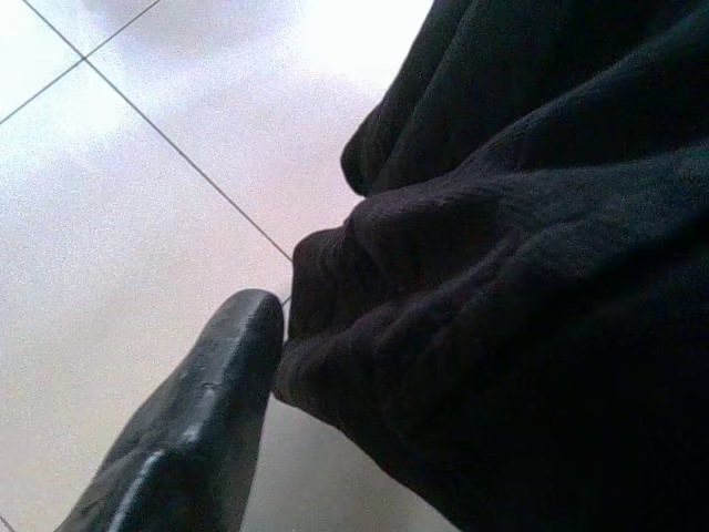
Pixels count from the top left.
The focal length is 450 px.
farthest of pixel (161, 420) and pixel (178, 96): pixel (178, 96)
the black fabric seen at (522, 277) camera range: 6.6 centimeters
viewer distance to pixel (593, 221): 6.5 centimeters
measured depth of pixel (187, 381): 6.9 centimeters
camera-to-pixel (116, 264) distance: 71.5 centimeters
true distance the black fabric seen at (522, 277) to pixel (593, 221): 1.3 centimeters
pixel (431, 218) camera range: 8.9 centimeters
